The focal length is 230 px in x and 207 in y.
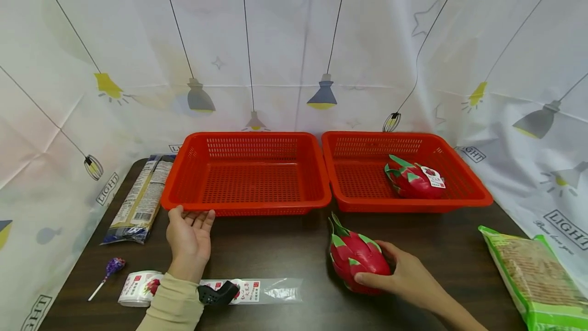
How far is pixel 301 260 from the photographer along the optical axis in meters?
0.473

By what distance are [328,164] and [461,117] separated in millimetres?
386

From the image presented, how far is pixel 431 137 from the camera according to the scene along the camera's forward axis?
629mm

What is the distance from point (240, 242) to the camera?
0.500 metres

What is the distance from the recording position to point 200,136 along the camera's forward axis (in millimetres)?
622

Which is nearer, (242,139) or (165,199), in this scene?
(165,199)

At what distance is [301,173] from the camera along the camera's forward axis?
625mm

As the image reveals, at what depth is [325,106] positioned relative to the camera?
57.6 centimetres

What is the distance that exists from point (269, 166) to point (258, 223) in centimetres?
20.8

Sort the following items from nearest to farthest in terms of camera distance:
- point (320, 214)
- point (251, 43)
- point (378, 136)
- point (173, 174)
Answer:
point (251, 43)
point (173, 174)
point (320, 214)
point (378, 136)

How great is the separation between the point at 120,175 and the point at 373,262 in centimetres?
66.8

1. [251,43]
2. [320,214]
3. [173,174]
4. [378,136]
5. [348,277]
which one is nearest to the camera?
[348,277]

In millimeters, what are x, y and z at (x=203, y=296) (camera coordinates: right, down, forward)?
(-128, 223, 351)

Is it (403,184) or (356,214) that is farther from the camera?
(356,214)

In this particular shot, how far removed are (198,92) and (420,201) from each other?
569 millimetres

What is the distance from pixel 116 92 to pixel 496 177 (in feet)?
3.260

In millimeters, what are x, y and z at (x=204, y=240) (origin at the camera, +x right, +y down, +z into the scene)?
(-149, 151, 413)

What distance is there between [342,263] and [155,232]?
0.433m

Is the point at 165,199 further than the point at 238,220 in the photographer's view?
No

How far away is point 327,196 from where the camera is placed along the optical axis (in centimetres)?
46.8

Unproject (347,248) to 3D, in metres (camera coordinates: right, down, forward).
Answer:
(0.110, 0.163, 0.403)

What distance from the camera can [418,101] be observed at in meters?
0.573

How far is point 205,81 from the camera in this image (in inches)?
20.01
